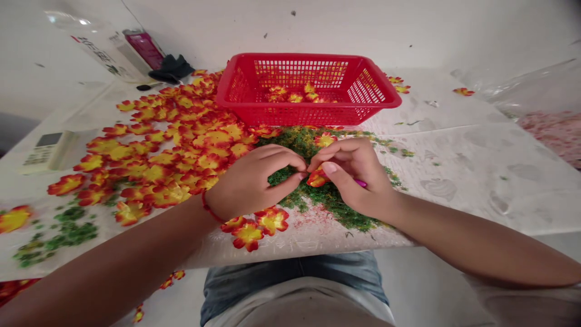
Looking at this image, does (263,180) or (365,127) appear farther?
(365,127)

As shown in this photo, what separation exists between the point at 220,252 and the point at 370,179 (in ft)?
0.827

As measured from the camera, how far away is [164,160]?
0.279m

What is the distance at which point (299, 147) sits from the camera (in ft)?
0.979

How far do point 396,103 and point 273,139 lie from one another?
0.811ft

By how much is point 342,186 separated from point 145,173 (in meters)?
0.335

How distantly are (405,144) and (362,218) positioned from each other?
0.254 metres

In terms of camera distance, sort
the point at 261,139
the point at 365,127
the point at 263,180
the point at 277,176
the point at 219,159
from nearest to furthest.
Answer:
the point at 263,180, the point at 277,176, the point at 219,159, the point at 261,139, the point at 365,127

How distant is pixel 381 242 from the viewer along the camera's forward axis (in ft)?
0.746

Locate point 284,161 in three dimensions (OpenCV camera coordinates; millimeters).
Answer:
(-4, -2, 174)

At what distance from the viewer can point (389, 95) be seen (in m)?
0.275

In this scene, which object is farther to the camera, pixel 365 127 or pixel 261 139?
pixel 365 127

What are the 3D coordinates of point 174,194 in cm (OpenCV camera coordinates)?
(-19.7, 7.5, 24.8)

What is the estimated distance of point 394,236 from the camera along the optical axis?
0.233m

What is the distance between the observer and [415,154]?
32.0cm

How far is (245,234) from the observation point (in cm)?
22.6

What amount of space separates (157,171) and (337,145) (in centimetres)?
31.0

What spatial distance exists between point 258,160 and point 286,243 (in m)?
0.181

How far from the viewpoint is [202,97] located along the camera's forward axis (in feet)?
1.252

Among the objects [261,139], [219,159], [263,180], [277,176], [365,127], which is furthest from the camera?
[365,127]

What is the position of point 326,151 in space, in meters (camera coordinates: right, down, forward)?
(0.046, -0.018, 0.169)

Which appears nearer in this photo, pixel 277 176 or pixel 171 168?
pixel 277 176

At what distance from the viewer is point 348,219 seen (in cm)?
23.9
